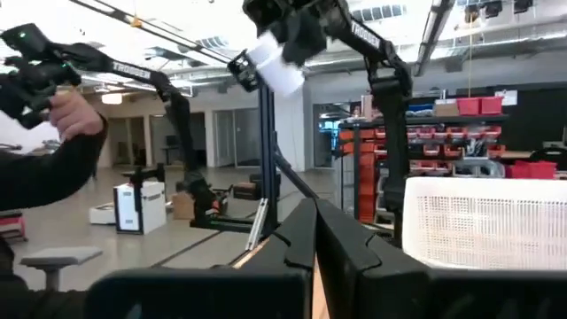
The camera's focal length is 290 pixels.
(1) From the viewpoint of this shot, is point column 132, row 222 under 200 in away? Return a boolean.
Solution: true
(2) how far away is point column 142, row 224 from the camera in this shot
Use inches.
Solution: 127.3 in from the camera.
(3) Point column 303, row 216 — depth in inches?
Solution: 3.3 in.
(4) Check which of point column 423, row 122 and point column 516, row 224 is farther from the camera.
Solution: Point column 423, row 122 is deeper.
(5) Please compare point column 274, row 157 and point column 398, row 242 and say which is nearer to the camera.
Solution: Point column 398, row 242.
(6) how far is it point column 274, row 157 to point column 423, row 122
Use inches.
Solution: ~66.2 in
